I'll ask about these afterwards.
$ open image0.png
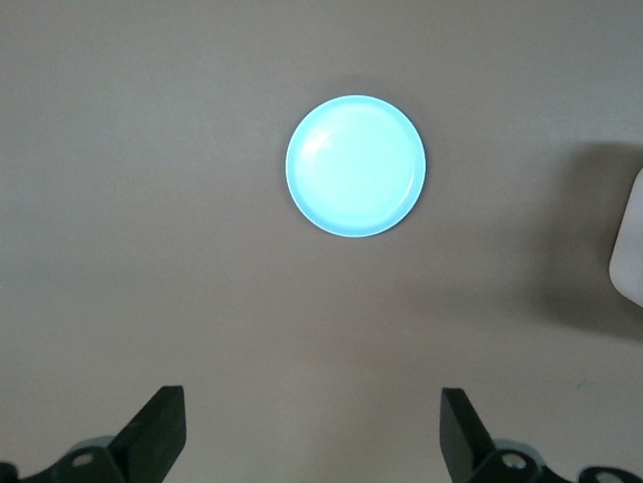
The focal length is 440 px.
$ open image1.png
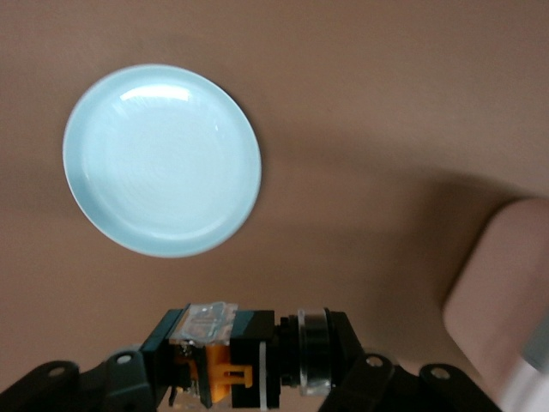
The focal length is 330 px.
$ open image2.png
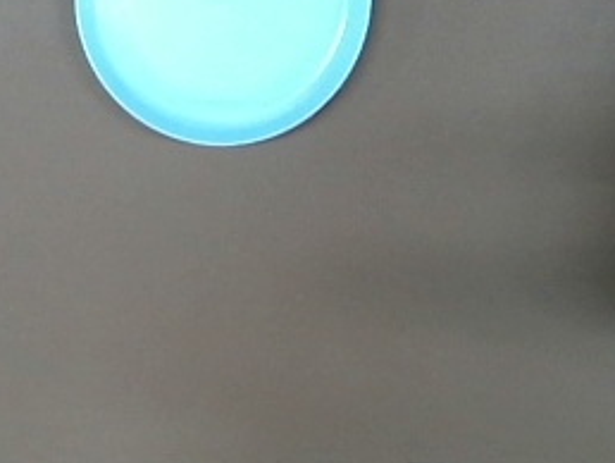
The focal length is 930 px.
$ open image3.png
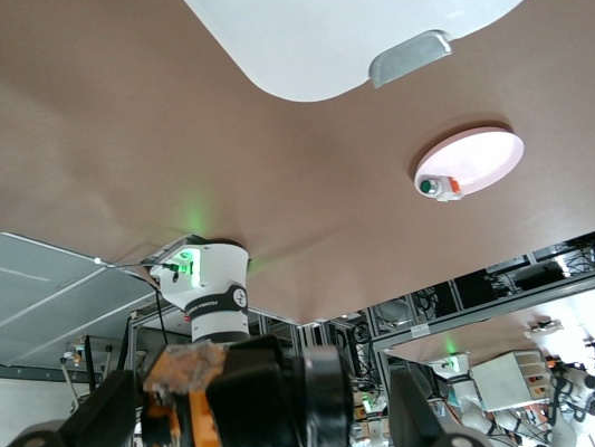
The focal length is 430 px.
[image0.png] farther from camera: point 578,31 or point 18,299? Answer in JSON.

{"estimate": "point 18,299"}

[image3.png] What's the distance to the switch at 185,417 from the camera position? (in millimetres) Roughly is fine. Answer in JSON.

{"estimate_mm": 135}

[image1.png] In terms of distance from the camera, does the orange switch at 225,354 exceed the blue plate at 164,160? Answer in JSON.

{"estimate": false}

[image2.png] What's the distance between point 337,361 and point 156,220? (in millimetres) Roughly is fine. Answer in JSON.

{"estimate_mm": 157}

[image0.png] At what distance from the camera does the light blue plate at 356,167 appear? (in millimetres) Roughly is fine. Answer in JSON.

{"estimate_mm": 591}

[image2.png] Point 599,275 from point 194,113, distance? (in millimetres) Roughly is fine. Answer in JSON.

{"estimate_mm": 289}

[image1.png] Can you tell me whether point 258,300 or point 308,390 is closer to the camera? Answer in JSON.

{"estimate": "point 308,390"}

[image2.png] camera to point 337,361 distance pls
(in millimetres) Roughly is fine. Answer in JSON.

{"estimate_mm": 648}

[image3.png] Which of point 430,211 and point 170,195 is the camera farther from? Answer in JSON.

{"estimate": "point 430,211"}

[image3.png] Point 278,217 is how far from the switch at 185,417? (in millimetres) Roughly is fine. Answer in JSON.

{"estimate_mm": 706}

